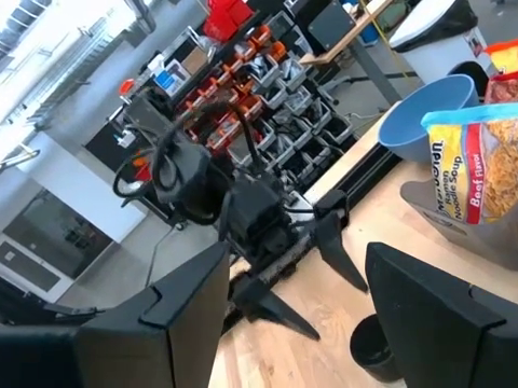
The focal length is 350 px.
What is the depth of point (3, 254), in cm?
482.0
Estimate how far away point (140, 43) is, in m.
4.66
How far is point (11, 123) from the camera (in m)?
4.26
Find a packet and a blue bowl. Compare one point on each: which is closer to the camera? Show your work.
Packet: at (485, 138), depth ≈ 33.3 cm
Blue bowl: at (449, 95), depth ≈ 53.0 cm
Comparison: 33.3 < 53.0
Answer: packet
